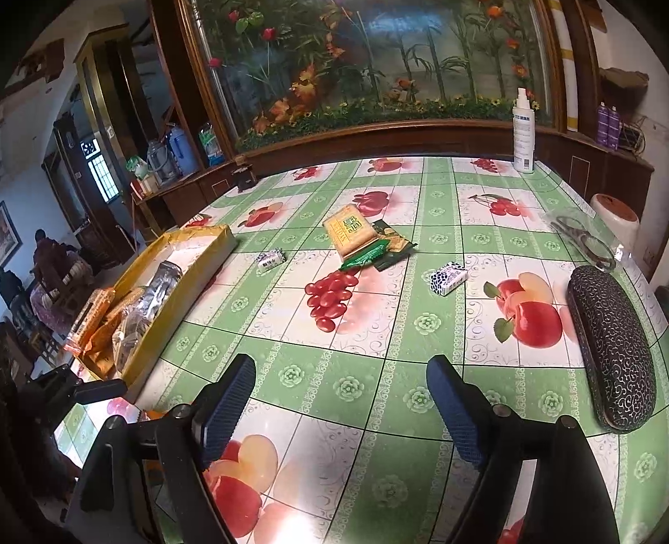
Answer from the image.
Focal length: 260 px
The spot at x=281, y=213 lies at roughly 45.2 cm from the camera.
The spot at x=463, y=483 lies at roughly 10.3 cm from the camera.
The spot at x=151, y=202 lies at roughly 172.9 cm from the camera.
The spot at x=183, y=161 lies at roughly 143.1 cm from the camera.
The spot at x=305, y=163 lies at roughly 129.4 cm from the camera.
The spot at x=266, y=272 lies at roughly 31.9 cm from the camera.
